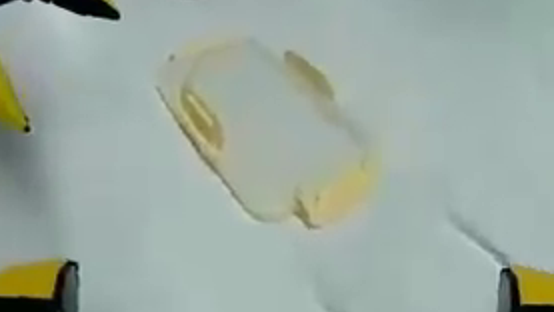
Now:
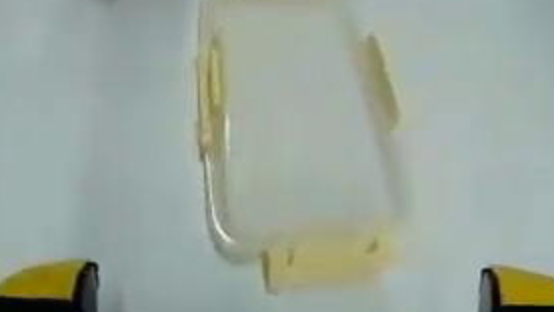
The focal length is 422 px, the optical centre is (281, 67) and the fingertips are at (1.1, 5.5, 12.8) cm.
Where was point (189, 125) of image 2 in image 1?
[192, 154]
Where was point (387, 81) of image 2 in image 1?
[314, 71]
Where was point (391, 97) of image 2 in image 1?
[322, 81]
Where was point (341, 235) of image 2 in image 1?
[342, 171]
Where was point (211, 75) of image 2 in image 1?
[195, 111]
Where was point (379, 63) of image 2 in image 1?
[302, 64]
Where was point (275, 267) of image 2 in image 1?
[310, 209]
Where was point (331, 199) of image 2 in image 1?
[317, 156]
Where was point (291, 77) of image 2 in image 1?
[245, 98]
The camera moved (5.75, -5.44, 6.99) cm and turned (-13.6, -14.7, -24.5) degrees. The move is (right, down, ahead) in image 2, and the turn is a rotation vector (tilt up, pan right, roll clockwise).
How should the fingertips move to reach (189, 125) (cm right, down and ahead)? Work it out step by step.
Match in image 1: (192, 154)
Lens distortion: small
Corrected for the turn = (192, 154) rotated by (13.6, 14.7, 24.5) degrees = (293, 34)
Shift in x = 293 - 189 = 104 px
Pixels from centre = 293 - 281 = 12 px
Depth = (focal length * move right - pixels from centre * move ahead) / shift = (422 * 5.75 - 12 * 6.99) / 104 = (2426.5 - 83.88) / 104 = 2342.62 / 104 = 22.5 cm
Right of the camera ≈ -5.1 cm
Down from the camera ≈ 3.2 cm
From the fingertips = (right, down, depth) - fingertips = (-5.1, 3.2, 22.5) - (1.1, 5.5, 12.8) = (-6.2, -2.3, 9.7) cm
Would the fingertips close on that exact spot? no
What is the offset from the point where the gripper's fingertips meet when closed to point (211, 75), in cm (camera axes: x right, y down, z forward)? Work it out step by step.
Match in image 1: (195, 111)
Lens distortion: small
Corrected for the turn = (195, 111) rotated by (13.6, 14.7, 24.5) degrees = (312, -4)
Shift in x = 312 - 211 = 101 px
Pixels from centre = 312 - 281 = 31 px
Depth = (focal length * move right - pixels from centre * move ahead) / shift = (422 * 5.75 - 31 * 6.99) / 101 = (2426.5 - 216.69) / 101 = 2209.81 / 101 = 21.9 cm
Right of the camera = (x - centre x) * depth / focal length = (211 - 281) * 21.9 / 422 = -3.6 cm
Down from the camera = (y - centre y) * depth / focal length = (75 - 67) * 21.9 / 422 = 0.4 cm
From the fingertips = (right, down, depth) - fingertips = (-3.6, 0.4, 21.9) - (1.1, 5.5, 12.8) = (-4.7, -5.1, 9.1) cm
Would the fingertips close on that exact spot? no
